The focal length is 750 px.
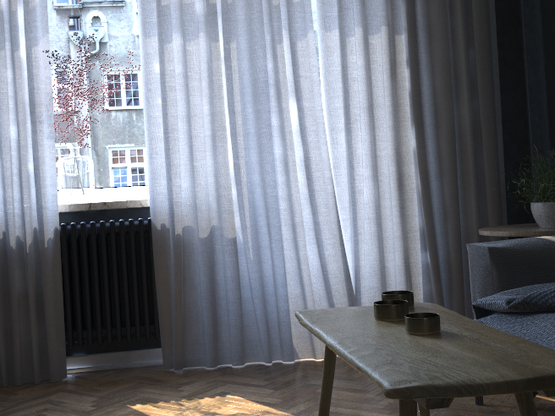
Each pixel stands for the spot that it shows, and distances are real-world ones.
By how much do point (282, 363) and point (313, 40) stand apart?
63.1 inches

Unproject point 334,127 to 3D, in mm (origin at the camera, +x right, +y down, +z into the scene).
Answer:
(285, -404, 3751)

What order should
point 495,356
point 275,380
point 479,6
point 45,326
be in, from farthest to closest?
point 479,6 > point 45,326 > point 275,380 > point 495,356

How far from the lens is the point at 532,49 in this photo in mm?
4029

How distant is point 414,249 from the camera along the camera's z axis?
3.79 m

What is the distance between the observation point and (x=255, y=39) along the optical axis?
3.65 m

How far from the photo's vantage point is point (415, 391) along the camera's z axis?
1.02 meters

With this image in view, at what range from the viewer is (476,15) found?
12.6 ft

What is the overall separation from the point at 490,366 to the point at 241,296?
2.62 m

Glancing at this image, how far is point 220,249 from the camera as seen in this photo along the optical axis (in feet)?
12.0

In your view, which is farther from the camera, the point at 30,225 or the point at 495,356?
the point at 30,225

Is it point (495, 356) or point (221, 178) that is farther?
point (221, 178)

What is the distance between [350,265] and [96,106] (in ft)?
5.16

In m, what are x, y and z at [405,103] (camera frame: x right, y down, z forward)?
(0.64, -0.52, 3.77)

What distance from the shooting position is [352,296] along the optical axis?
375 cm

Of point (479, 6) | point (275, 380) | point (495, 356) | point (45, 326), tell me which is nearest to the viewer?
point (495, 356)

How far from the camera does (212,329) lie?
362 cm

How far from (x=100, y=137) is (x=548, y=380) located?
3254 millimetres

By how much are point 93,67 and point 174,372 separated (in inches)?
64.9

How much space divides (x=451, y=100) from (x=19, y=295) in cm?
232

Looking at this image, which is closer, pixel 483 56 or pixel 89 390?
pixel 89 390

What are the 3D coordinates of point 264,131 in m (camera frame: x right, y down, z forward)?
(-0.06, -0.37, 3.64)

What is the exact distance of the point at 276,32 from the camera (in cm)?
364
